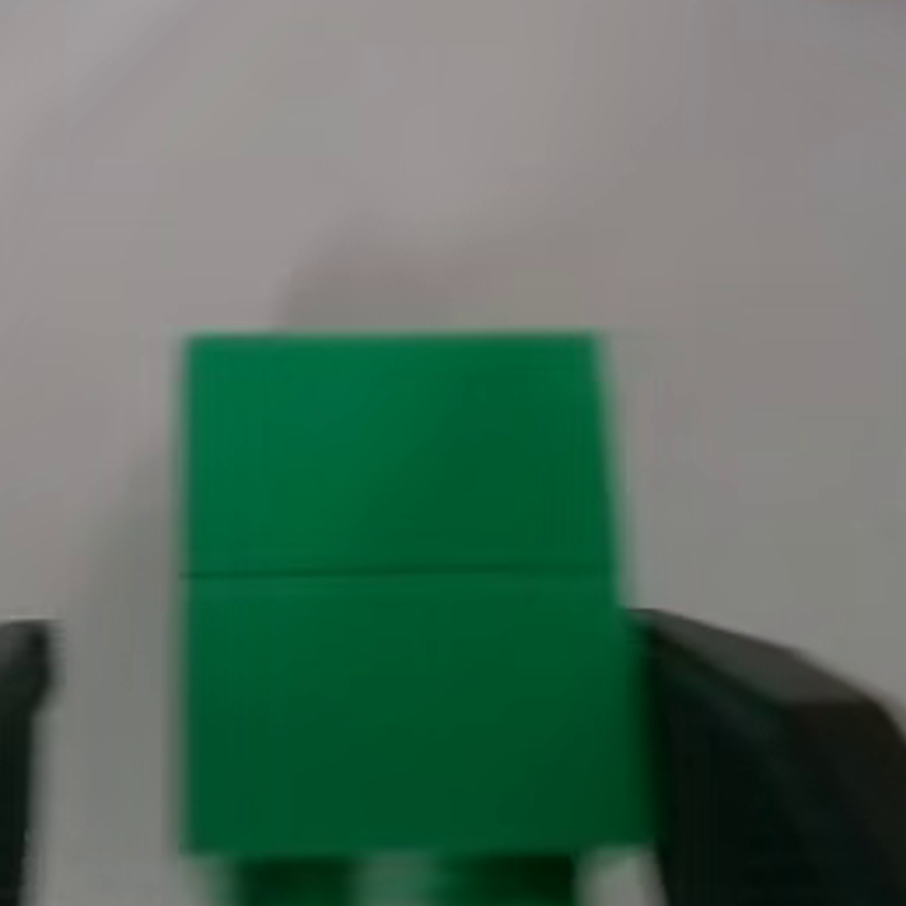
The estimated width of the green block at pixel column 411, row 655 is 3.1cm.
